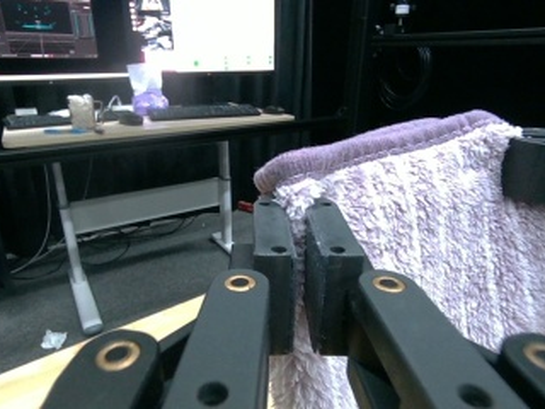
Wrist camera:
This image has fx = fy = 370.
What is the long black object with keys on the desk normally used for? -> Typing on a computer
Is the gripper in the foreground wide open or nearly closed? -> The gripper is nearly closed, with only a narrow gap between its fingers.
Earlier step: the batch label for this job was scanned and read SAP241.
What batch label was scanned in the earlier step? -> The scanned batch label was SAP241.
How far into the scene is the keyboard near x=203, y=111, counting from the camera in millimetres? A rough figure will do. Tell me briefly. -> It's roughly 1477 millimetres from the lens.
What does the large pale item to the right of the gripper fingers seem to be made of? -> It seems to be made of soft, fluffy fabric.
